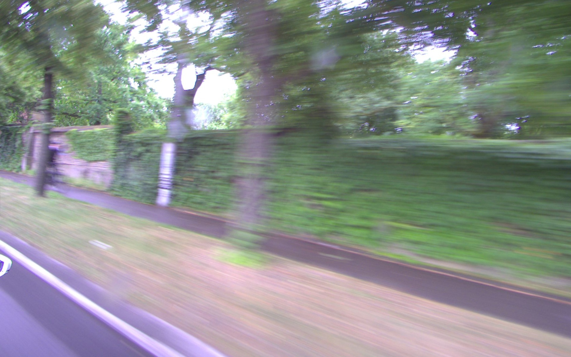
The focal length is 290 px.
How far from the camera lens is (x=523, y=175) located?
531cm

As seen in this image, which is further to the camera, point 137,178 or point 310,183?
point 137,178

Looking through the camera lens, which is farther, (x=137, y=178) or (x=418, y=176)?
(x=137, y=178)

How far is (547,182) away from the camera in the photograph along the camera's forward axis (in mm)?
5161

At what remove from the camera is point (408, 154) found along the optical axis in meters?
6.17

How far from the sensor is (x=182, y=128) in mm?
9882

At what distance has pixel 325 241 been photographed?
6.86 m

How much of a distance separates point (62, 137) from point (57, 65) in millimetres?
8393

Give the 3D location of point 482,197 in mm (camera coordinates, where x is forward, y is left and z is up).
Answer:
(5560, -3700, -203)

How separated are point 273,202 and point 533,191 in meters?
5.48

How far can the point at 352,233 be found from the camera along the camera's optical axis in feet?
22.1

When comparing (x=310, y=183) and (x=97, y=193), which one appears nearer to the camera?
(x=310, y=183)

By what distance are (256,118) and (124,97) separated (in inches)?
1194

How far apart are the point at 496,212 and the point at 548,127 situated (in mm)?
1729

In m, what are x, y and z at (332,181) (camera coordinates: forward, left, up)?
(7.25, -1.13, 0.13)

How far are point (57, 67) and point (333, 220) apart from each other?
7.86 m

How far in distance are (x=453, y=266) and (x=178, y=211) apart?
24.8 ft

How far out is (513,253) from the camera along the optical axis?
5.30 meters

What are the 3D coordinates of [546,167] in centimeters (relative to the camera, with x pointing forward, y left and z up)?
(510, -451, 32)

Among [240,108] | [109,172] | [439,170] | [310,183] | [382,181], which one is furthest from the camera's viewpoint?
[109,172]

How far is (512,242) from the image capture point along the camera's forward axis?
5.31 meters

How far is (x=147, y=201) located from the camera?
993 centimetres

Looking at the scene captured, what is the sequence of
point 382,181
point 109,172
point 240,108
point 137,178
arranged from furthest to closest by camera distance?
1. point 109,172
2. point 137,178
3. point 240,108
4. point 382,181
